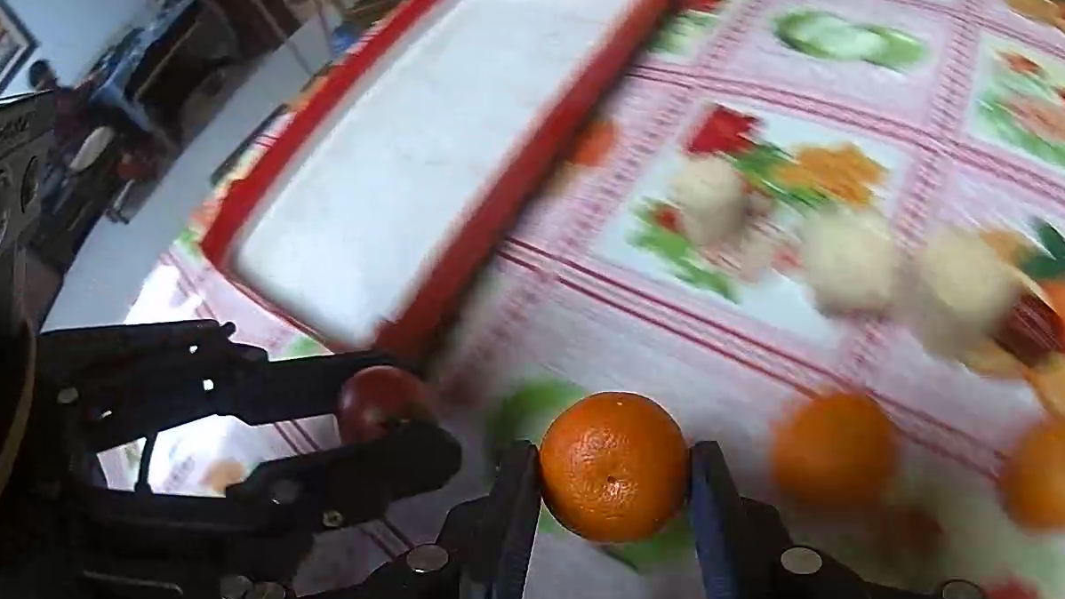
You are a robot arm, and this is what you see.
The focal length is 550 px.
- Asked which side of the tomato near <380, 395> the orange near <612, 454> is on, which answer would be a lie, right or left?
- left
- Which side of the tomato near <380, 395> needs a block so the orange near <612, 454> can't slide sideways into it, right or left, from the camera's view?
- right
